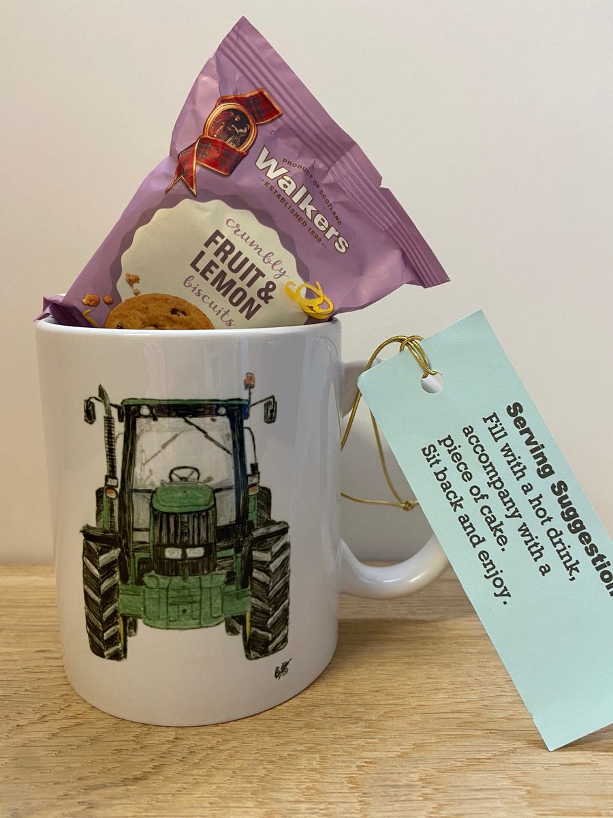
[request] Could you tell me the width of the white ceramic mug, in mm?
[reply] 95 millimetres
[request] Please work out how wide the mug handle is. Use mm.
[reply] 28 millimetres
[request] Along its longest axis, how long is the mug rim, in mm?
[reply] 74 millimetres
[request] The length of the mug handle is what, in mm?
[reply] 70 millimetres
